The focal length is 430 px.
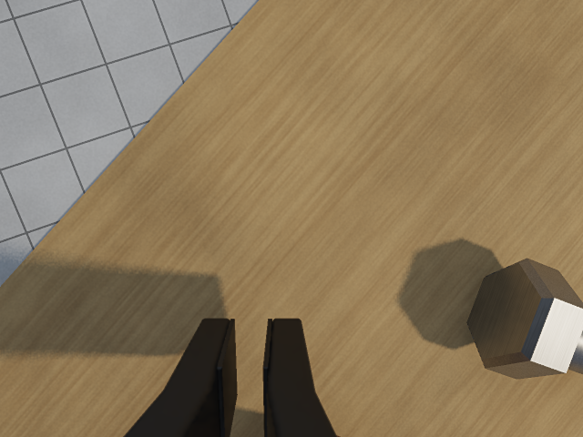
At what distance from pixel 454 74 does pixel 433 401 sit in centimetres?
11.0

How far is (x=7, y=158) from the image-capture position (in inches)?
4.89

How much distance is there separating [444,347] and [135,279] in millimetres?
104

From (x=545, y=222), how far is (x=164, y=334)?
132 mm

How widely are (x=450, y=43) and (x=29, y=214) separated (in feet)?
0.460

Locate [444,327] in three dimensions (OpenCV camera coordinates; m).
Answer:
(0.052, 0.037, 0.145)

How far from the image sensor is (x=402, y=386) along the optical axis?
0.474ft

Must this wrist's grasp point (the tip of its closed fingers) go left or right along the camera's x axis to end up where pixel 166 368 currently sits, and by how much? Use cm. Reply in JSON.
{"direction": "left", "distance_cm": 2.8}

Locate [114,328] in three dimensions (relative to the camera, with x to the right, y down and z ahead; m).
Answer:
(-0.054, 0.033, 0.130)

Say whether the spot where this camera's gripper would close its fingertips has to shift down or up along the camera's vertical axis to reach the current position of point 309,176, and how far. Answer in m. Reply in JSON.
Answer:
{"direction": "up", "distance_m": 0.050}

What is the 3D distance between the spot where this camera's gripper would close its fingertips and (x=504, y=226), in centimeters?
9.5

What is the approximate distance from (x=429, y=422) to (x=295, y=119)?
0.111 metres

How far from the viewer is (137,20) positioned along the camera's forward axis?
127mm

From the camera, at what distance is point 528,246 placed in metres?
0.148

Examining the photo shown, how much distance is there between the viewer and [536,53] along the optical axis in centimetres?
14.4

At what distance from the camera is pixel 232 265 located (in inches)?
5.28

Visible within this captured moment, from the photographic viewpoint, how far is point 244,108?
0.132 meters

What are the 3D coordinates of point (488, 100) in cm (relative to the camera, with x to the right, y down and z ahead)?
(6.5, -3.9, 14.2)

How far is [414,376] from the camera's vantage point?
0.145 m

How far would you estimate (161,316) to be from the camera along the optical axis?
0.132 metres

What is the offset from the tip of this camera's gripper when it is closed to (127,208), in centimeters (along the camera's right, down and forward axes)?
(-3.9, -4.0, 1.4)

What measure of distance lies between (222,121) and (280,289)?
0.181 feet
